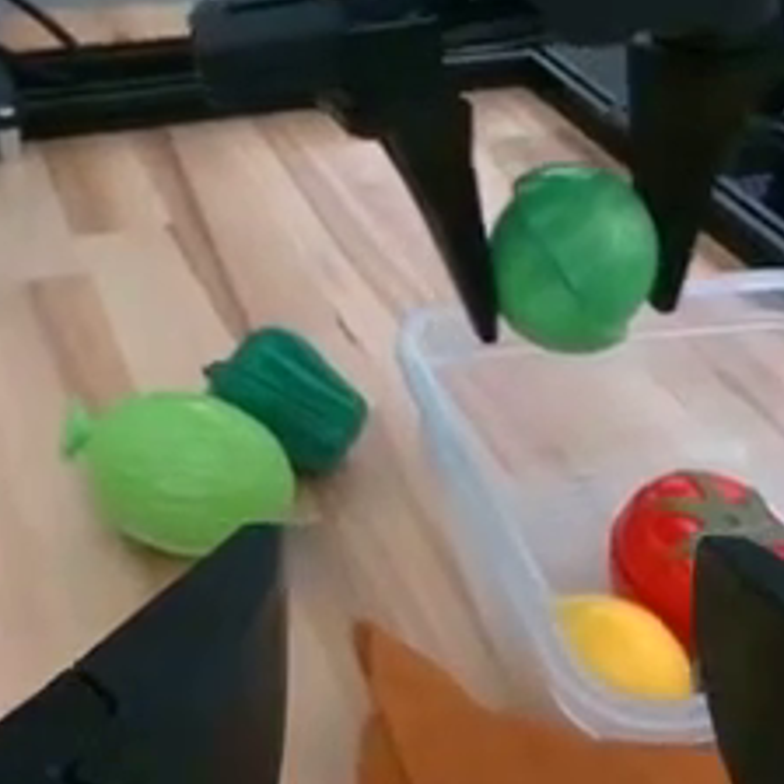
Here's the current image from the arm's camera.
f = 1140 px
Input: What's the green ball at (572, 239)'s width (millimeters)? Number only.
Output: 43
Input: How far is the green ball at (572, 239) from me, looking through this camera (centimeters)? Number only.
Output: 29.7
